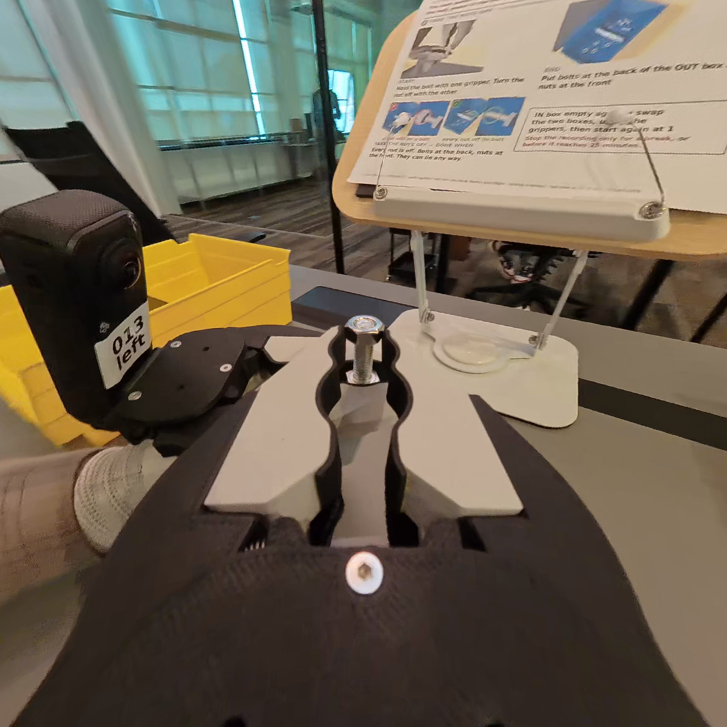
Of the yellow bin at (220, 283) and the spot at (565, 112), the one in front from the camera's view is the spot at (565, 112).
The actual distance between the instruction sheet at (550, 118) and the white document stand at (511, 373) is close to 225 mm.
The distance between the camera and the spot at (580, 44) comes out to 240 mm.
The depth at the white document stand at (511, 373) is 334 mm.
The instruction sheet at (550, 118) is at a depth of 239 mm.
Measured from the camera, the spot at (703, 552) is 196 mm away.
